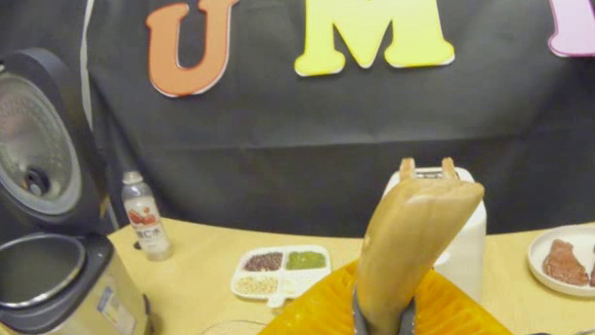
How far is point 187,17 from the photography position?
2.413 ft

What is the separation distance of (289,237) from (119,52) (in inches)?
31.25

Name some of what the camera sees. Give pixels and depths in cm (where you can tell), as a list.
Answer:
- small bottle (144, 229): 55.5 cm
- white toaster (469, 250): 28.8 cm
- plate (587, 262): 31.0 cm
- divided dish (280, 269): 50.5 cm
- rice cooker (61, 304)
- wooden spoon (411, 245): 8.6 cm

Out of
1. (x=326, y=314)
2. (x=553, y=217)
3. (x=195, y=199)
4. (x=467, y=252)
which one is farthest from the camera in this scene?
(x=195, y=199)

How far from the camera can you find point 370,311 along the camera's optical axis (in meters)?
0.10

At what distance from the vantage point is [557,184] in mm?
510

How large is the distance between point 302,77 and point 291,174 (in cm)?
25.4

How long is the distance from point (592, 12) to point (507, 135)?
0.41 metres

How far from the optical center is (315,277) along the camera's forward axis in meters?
0.47

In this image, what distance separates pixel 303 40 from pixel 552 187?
0.68 m

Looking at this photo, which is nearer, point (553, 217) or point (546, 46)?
point (546, 46)

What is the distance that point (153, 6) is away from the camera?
75.0cm

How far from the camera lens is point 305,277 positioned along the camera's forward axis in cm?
47.2

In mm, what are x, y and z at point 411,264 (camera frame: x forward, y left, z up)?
(88, -33, -35)

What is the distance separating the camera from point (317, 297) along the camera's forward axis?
0.11m

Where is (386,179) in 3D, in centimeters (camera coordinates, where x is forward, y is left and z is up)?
(65.9, -19.0, -3.0)

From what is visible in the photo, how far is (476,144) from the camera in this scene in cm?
56.7

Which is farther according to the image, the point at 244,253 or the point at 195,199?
the point at 195,199
